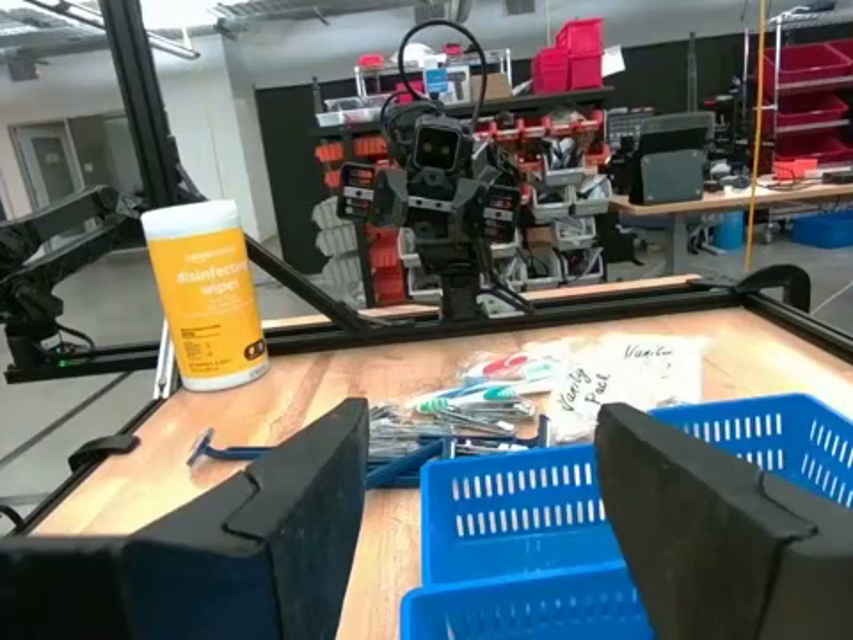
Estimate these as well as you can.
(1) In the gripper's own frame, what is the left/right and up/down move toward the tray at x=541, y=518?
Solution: right: 6.3 centimeters / down: 18.7 centimeters
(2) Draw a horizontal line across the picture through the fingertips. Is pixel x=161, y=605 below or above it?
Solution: below
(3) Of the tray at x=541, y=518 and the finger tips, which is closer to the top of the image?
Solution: the finger tips
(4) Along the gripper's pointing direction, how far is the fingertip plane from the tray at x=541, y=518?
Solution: 20.1 centimeters
